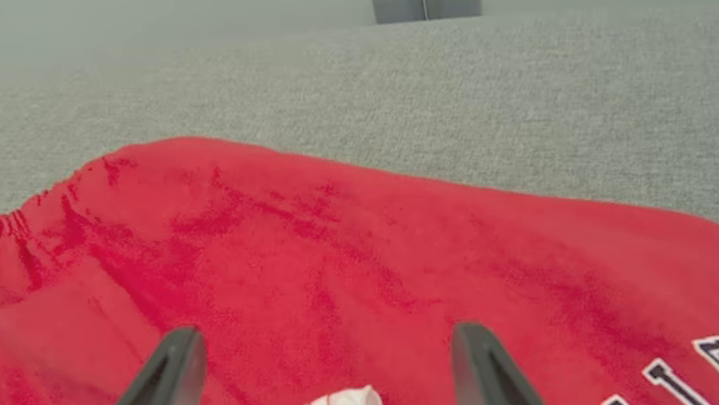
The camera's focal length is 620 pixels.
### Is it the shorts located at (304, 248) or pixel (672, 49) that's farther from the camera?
pixel (672, 49)

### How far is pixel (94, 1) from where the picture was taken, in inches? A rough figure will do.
roughly 30 in

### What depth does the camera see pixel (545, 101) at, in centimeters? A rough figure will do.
roughly 27 cm

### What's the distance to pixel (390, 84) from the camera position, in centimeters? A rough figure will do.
roughly 31 cm

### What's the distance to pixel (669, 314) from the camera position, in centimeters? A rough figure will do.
roughly 15 cm

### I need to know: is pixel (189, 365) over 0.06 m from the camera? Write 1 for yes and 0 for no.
1

